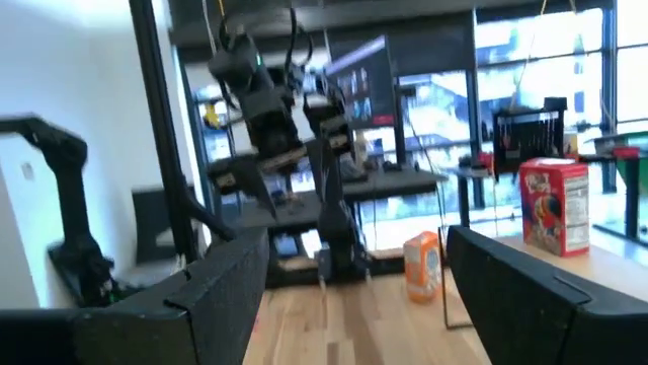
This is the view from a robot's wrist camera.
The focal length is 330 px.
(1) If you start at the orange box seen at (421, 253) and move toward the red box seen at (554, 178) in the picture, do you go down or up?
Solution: up
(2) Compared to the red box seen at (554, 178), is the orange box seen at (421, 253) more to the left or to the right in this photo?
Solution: left
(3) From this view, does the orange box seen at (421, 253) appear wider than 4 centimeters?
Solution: Yes
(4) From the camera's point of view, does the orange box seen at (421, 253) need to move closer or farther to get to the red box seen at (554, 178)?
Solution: closer
